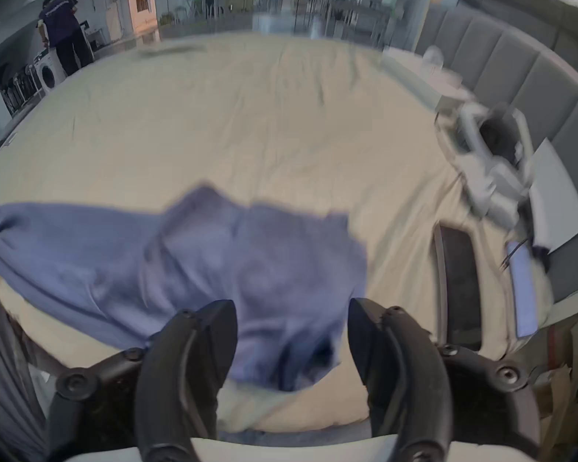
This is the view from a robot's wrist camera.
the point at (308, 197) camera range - 227mm
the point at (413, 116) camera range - 357mm
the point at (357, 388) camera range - 144mm
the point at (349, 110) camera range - 325mm
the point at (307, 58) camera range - 452mm
